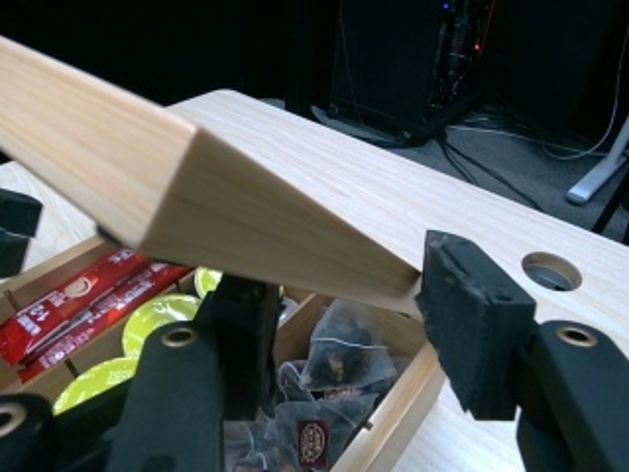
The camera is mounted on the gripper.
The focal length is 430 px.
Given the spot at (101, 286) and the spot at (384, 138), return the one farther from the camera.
the spot at (384, 138)

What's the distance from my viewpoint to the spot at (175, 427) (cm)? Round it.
roughly 5cm

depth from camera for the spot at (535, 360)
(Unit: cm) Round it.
roughly 7cm

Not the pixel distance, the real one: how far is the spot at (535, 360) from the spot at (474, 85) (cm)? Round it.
roughly 226cm

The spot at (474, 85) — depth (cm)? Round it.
roughly 207cm

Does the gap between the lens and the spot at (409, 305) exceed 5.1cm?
yes

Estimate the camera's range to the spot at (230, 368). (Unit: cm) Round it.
roughly 7cm

